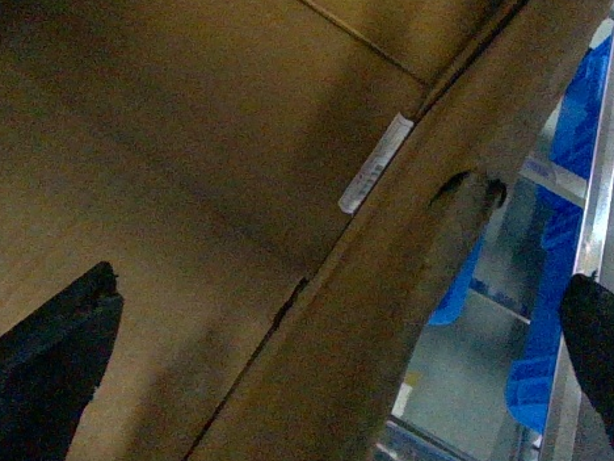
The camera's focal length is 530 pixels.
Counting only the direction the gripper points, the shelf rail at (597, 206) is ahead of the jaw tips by 26 cm.
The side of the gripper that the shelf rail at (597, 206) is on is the right.
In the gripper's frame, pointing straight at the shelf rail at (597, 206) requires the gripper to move down.
